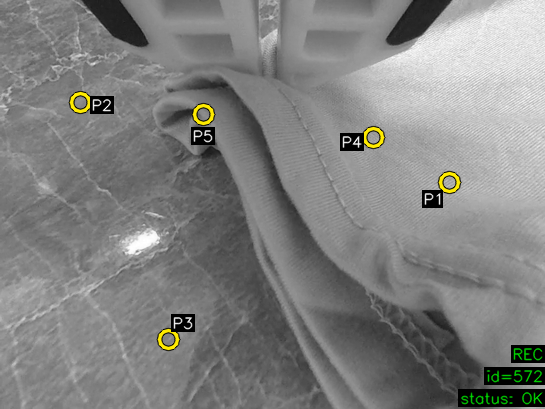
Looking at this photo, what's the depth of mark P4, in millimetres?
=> About 78 millimetres.
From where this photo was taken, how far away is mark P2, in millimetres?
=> About 91 millimetres.
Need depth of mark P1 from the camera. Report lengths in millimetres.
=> About 73 millimetres.
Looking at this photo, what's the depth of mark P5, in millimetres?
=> About 72 millimetres.
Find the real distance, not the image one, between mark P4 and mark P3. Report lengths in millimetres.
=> About 62 millimetres.
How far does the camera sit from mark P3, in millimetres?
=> About 63 millimetres.
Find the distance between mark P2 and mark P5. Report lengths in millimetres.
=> About 43 millimetres.
